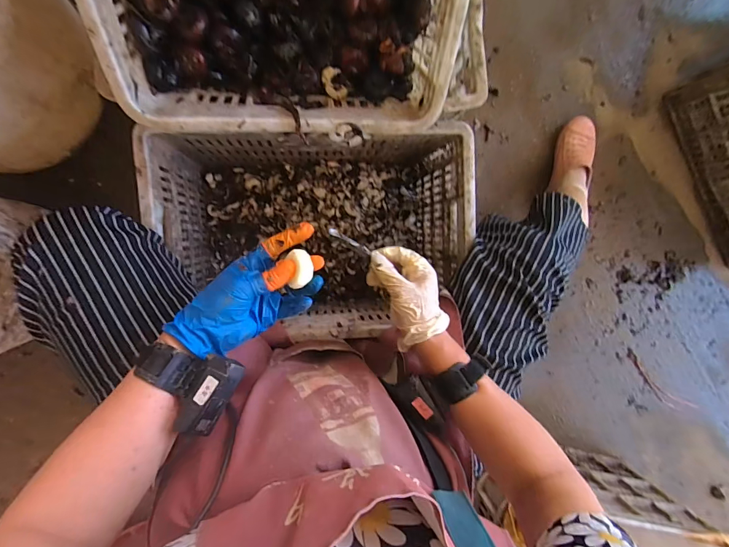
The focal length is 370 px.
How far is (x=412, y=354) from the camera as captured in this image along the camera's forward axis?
0.47 metres

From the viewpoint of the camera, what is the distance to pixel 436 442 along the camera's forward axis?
41.4 centimetres

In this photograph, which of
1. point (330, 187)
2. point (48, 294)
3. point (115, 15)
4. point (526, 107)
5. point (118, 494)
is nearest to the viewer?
point (118, 494)

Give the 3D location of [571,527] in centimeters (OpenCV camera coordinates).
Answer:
(16.2, 19.8, 28.8)

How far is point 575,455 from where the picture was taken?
3.018 ft

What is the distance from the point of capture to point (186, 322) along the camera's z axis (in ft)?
1.14

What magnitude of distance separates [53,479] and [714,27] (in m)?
1.47

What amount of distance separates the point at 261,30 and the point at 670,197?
1020 mm

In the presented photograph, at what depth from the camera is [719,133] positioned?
2.859ft

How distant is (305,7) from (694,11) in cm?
102.1

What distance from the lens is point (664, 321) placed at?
3.133 feet

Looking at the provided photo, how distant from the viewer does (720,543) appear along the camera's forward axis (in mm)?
644

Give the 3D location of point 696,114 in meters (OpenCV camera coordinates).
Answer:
(0.790, -0.378, 0.879)

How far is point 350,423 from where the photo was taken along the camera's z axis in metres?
0.37

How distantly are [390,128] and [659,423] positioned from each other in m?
1.07

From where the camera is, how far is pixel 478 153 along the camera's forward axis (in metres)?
0.84

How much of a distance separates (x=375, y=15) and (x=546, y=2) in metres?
0.64

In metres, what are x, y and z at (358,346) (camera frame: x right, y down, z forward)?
(-0.010, 0.108, 0.547)

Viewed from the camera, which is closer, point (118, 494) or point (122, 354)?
point (118, 494)

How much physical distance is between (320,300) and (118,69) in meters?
0.50

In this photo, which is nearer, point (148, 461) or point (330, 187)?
point (148, 461)

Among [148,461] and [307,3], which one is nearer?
[148,461]

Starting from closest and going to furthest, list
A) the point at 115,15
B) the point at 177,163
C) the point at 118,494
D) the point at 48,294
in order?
1. the point at 118,494
2. the point at 115,15
3. the point at 48,294
4. the point at 177,163
